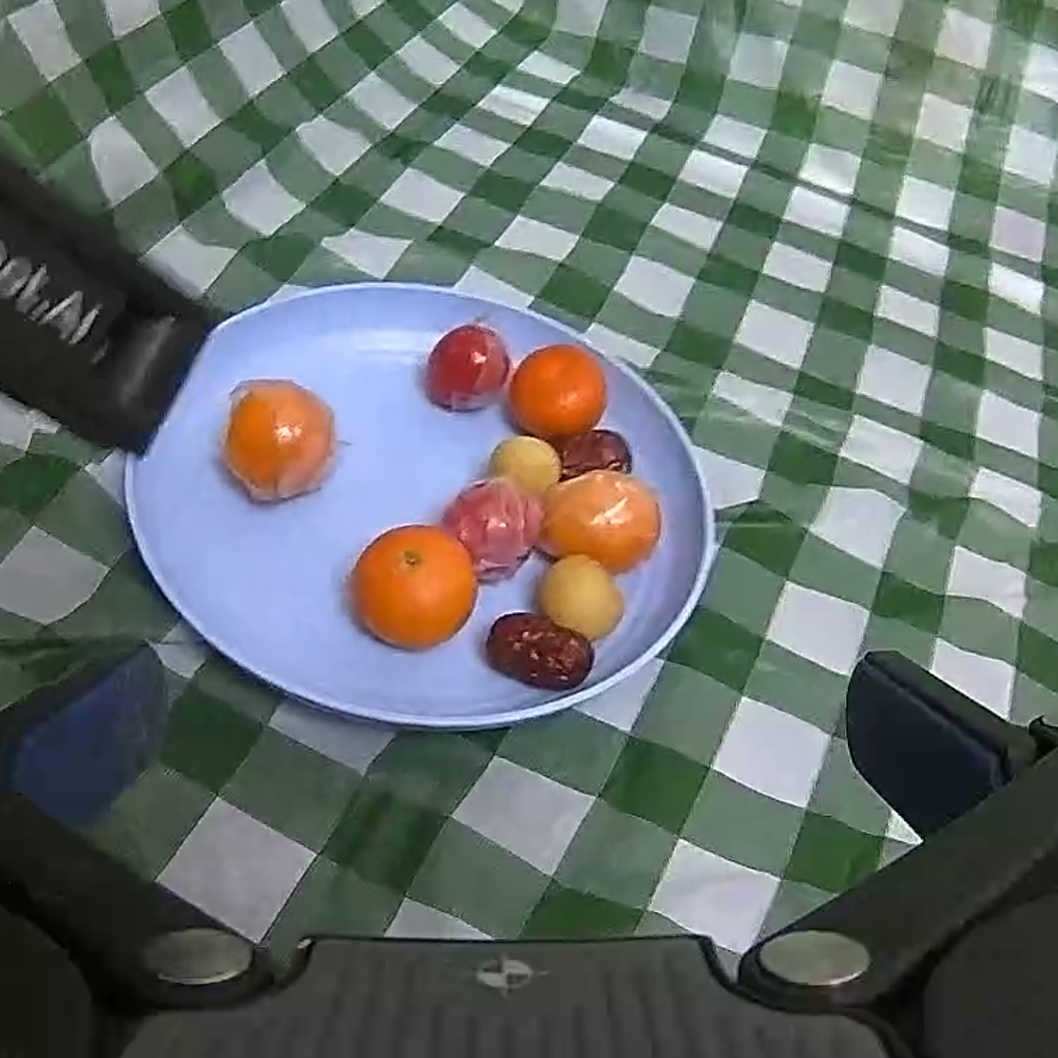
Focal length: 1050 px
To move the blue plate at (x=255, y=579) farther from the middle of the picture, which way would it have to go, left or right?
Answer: Left.
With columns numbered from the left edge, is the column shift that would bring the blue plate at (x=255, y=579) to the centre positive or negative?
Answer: Positive.
